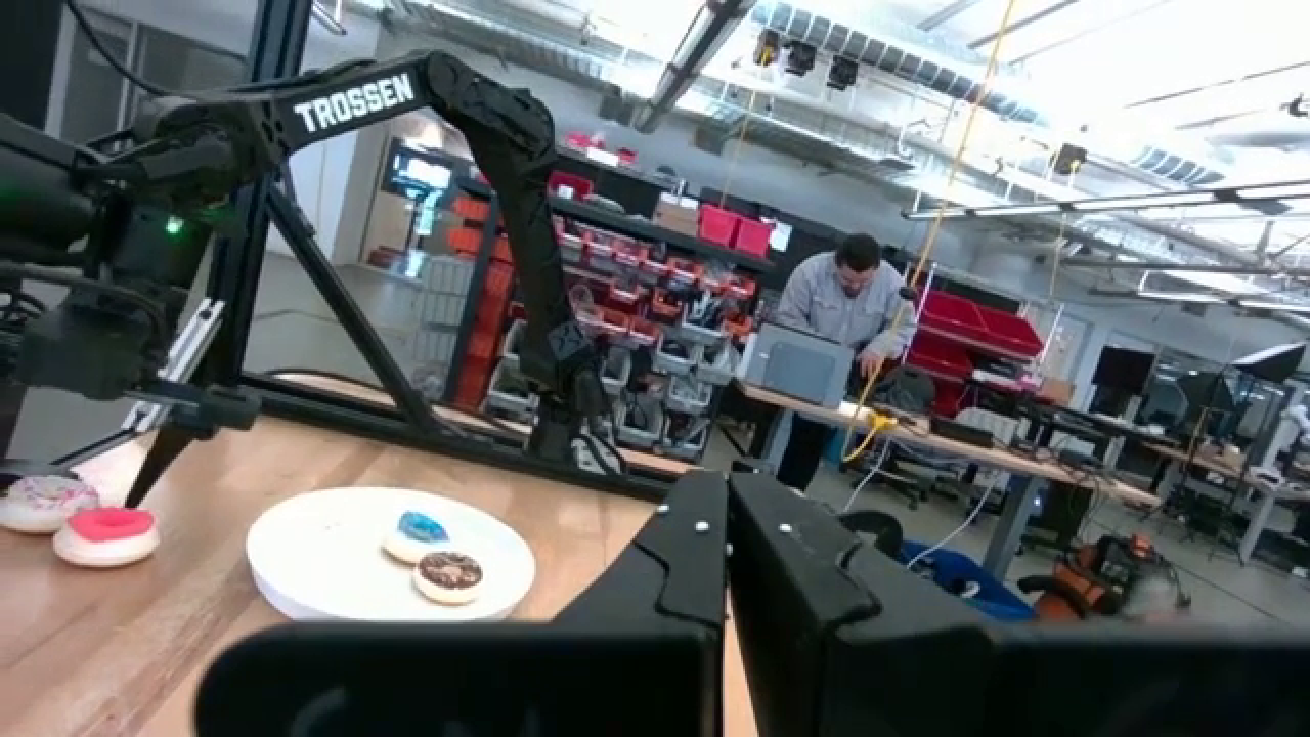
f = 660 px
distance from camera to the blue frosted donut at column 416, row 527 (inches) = 20
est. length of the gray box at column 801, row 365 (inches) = 14
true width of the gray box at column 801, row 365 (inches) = 8
